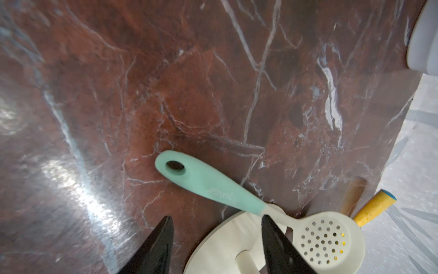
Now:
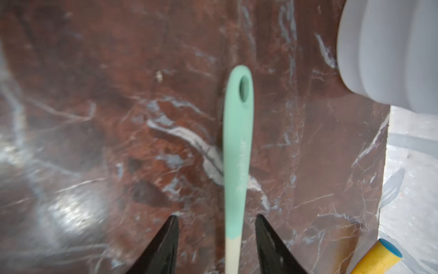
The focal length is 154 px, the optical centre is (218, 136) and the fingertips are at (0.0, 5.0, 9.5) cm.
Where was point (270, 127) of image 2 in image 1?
[363, 82]
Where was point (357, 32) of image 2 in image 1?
out of view
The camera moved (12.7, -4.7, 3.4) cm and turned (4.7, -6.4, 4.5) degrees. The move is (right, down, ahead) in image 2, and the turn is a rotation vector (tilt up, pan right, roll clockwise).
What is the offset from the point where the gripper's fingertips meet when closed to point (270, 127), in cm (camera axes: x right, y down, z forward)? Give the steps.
Same point in image 1: (363, 82)
Lens distortion: small
With the camera's turn undone = (363, 82) rotated by (-4.7, 6.4, -4.5) degrees = (389, 78)
Disparity in x = 389 - 270 = 119 px
Pixels from centre = 389 - 218 = 171 px
Depth = (focal length * move right - pixels from centre * move ahead) / disparity = (154 * 12.7 - 171 * 3.4) / 119 = (1955.8 - 581.4) / 119 = 1374.4 / 119 = 11.5 cm
Right of the camera = (x - centre x) * depth / focal length = (270 - 218) * 11.5 / 154 = 3.9 cm
Down from the camera = (y - centre y) * depth / focal length = (127 - 136) * 11.5 / 154 = -0.7 cm
Offset = (right, down, depth) - fingertips = (3.9, -0.7, 11.5) - (0.0, 5.0, 9.5) = (3.9, -5.7, 2.0) cm
Between the fingers? no
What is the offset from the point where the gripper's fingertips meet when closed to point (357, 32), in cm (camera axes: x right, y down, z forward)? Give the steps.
Same point in image 1: out of view, so can't triangulate
Depth by eye: about 9.7 cm
Right of the camera: about 8.8 cm
Down from the camera: about -6.1 cm
Offset = (right, down, depth) - fingertips = (8.8, -6.1, 9.7) - (0.0, 5.0, 9.5) = (8.8, -11.1, 0.2) cm
Between the fingers? no
